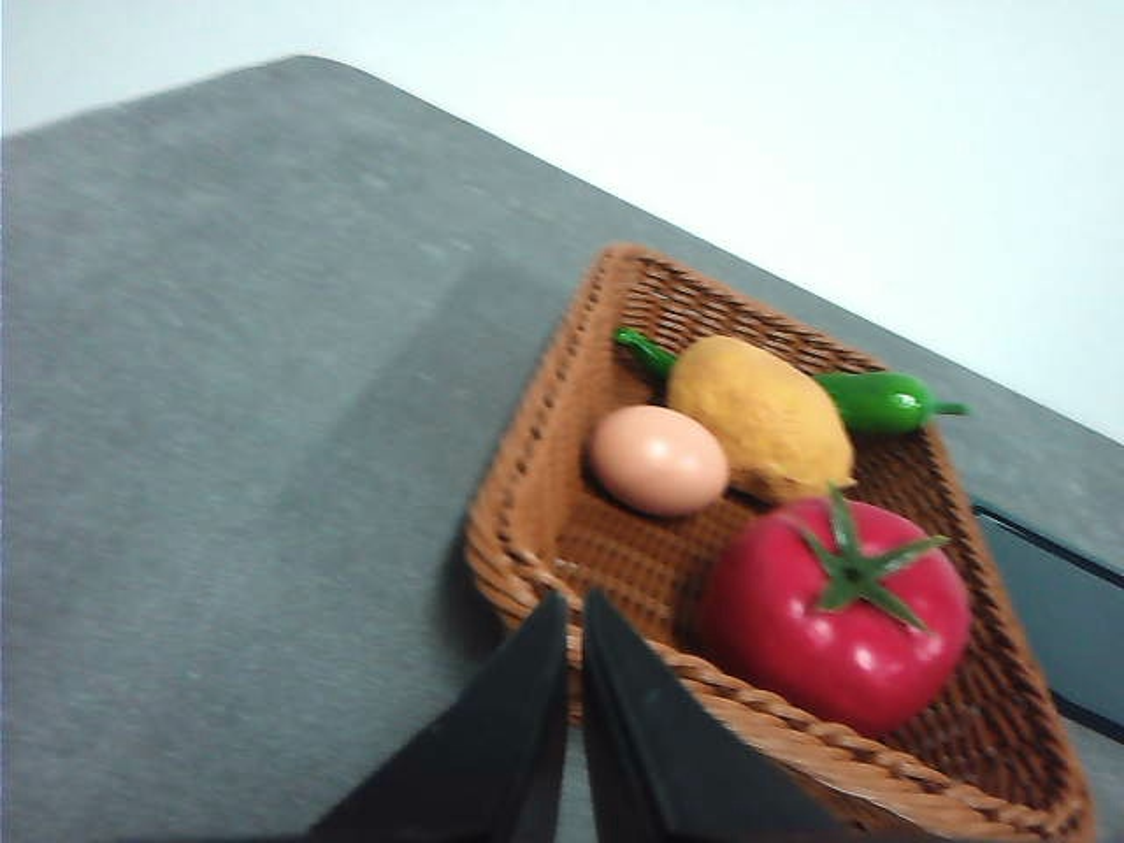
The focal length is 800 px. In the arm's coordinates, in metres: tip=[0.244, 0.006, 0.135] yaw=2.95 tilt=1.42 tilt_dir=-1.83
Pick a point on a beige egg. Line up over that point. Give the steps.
Beige egg: pixel (657, 459)
Spot straight below the gripper: below the picture
Offset right in the picture ≈ 0.061 m
Offset up in the picture ≈ 0.171 m
Picture right, in the arm's axes = (cos(yaw), sin(yaw)) = (cos(2.95), sin(2.95)) = (-0.982, 0.190)
Picture up, in the arm's axes = (-sin(yaw), cos(yaw)) = (-0.190, -0.982)
Move = offset right · picture right + offset up · picture up = 0.061 · (-0.982, 0.190) + 0.171 · (-0.190, -0.982) = (-0.092, -0.156) m
New position = tip + move = (0.244, 0.006) + (-0.092, -0.156) = (0.152, -0.150) m
Length of the move = √((-0.092)² + (-0.156)²) = 0.181 m
Lined up to begin with (within 0.02 m)? 0.181 ≥ 0.02, so no
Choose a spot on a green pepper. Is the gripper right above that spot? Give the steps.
Green pepper: pixel (873, 399)
Spot straight below the gripper: below the picture
Offset right in the picture ≈ 0.176 m
Offset up in the picture ≈ 0.259 m
Picture right, in the arm's axes = (cos(yaw), sin(yaw)) = (cos(2.95), sin(2.95)) = (-0.982, 0.190)
Picture up, in the arm's axes = (-sin(yaw), cos(yaw)) = (-0.190, -0.982)
Move = offset right · picture right + offset up · picture up = 0.176 · (-0.982, 0.190) + 0.259 · (-0.190, -0.982) = (-0.222, -0.221) m
New position = tip + move = (0.244, 0.006) + (-0.222, -0.221) = (0.022, -0.215) m
Length of the move = √((-0.222)² + (-0.221)²) = 0.313 m
Lined up (within 0.02 m)? 0.313 ≥ 0.02, so no
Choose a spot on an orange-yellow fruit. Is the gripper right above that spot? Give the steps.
Orange-yellow fruit: pixel (759, 417)
Spot straight below the gripper: below the picture
Offset right in the picture ≈ 0.105 m
Offset up in the picture ≈ 0.209 m
Picture right, in the arm's axes = (cos(yaw), sin(yaw)) = (cos(2.95), sin(2.95)) = (-0.982, 0.190)
Picture up, in the arm's axes = (-sin(yaw), cos(yaw)) = (-0.190, -0.982)
Move = offset right · picture right + offset up · picture up = 0.105 · (-0.982, 0.190) + 0.209 · (-0.190, -0.982) = (-0.143, -0.185) m
New position = tip + move = (0.244, 0.006) + (-0.143, -0.185) = (0.101, -0.179) m
Length of the move = √((-0.143)² + (-0.185)²) = 0.234 m
Lined up (within 0.02 m)? 0.234 ≥ 0.02, so no
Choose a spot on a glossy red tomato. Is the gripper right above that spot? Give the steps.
Glossy red tomato: pixel (835, 610)
Spot straight below the gripper: below the picture
Offset right in the picture ≈ 0.099 m
Offset up in the picture ≈ 0.083 m
Picture right, in the arm's axes = (cos(yaw), sin(yaw)) = (cos(2.95), sin(2.95)) = (-0.982, 0.190)
Picture up, in the arm's axes = (-sin(yaw), cos(yaw)) = (-0.190, -0.982)
Move = offset right · picture right + offset up · picture up = 0.099 · (-0.982, 0.190) + 0.083 · (-0.190, -0.982) = (-0.113, -0.063) m
New position = tip + move = (0.244, 0.006) + (-0.113, -0.063) = (0.131, -0.057) m
Length of the move = √((-0.113)² + (-0.063)²) = 0.129 m
Lined up (within 0.02 m)? 0.129 ≥ 0.02, so no
